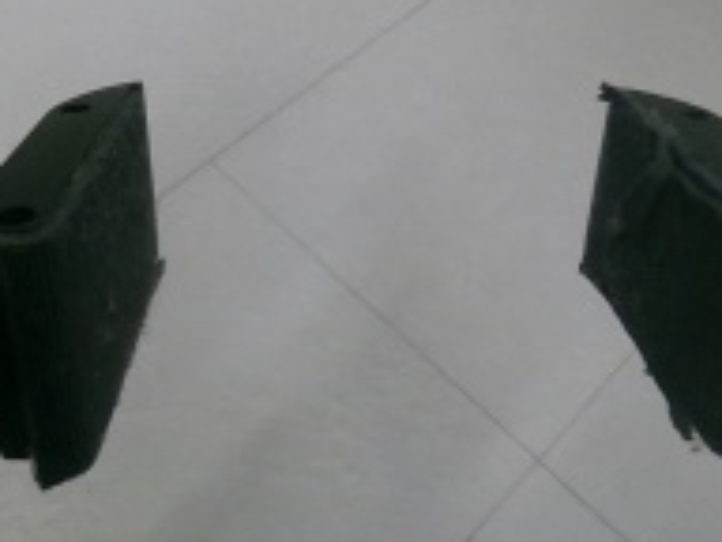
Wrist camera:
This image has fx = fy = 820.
Is the spot at pixel (430, 167) less than 400 mm from the camera?
yes
What distance separates the spot at pixel (298, 506) from the camera?
roughly 147 mm
Give the 3D distance separating the spot at pixel (626, 148) and the spot at pixel (430, 167).
roughly 80 mm
What distance separates the spot at pixel (626, 197) from the camera?
roughly 106 mm
Which has the lower depth value, the spot at pixel (626, 148) or the spot at pixel (272, 156)?
the spot at pixel (626, 148)
Judge whether the spot at pixel (712, 144) lies more than 200 mm away from the camera.
no
